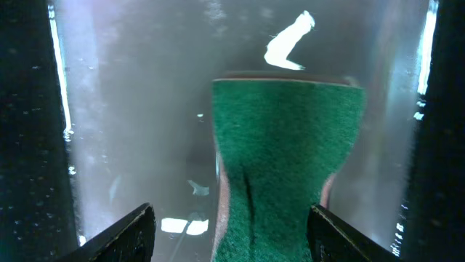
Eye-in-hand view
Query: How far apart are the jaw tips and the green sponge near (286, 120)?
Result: 1.7 inches
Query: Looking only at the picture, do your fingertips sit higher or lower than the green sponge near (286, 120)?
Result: lower
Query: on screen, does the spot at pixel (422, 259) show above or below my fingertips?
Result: below
